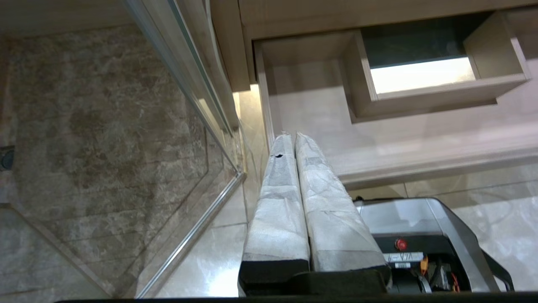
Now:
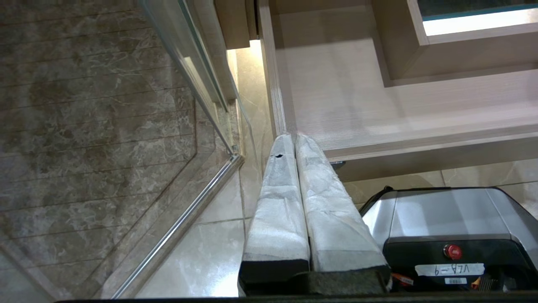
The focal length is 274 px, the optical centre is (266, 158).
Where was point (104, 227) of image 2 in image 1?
[136, 231]
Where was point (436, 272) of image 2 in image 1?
[389, 259]
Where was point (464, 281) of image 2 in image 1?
[408, 265]
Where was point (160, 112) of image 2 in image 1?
[178, 137]
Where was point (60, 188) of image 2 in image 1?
[99, 201]
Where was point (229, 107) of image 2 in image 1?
[234, 133]
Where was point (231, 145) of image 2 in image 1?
[236, 164]
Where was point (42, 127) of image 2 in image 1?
[81, 151]
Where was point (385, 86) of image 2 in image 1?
[352, 122]
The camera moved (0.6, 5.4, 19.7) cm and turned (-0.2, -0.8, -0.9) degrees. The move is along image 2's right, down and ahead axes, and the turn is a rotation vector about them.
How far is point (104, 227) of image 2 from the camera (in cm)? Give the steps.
In image 1: (136, 231)
Lens distortion: small
With the camera's turn undone = (136, 231) rotated by (0.2, 0.8, 0.9) degrees = (140, 228)
Shift in x = 140 − 104 = 36 px
Pixels from centre = 140 − 266 = -126 px
Depth = (focal length × move right − pixels from centre × move ahead) / shift = (274 × 0.6 − (-126) × 19.7) / 36 = (164.4 − (-2482.2)) / 36 = 2646.6 / 36 = 73.5 cm
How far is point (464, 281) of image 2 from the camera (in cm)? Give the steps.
In image 1: (408, 265)
Lens distortion: small
With the camera's turn undone = (408, 265) rotated by (0.2, 0.8, 0.9) degrees = (411, 267)
Shift in x = 411 − 464 = -53 px
Pixels from centre = 411 − 266 = 145 px
Depth = (focal length × move right − pixels from centre × move ahead) / shift = (274 × 0.6 − 145 × 19.7) / (-53) = (164.4 − 2856.5) / (-53) = -2692.1 / (-53) = 50.8 cm
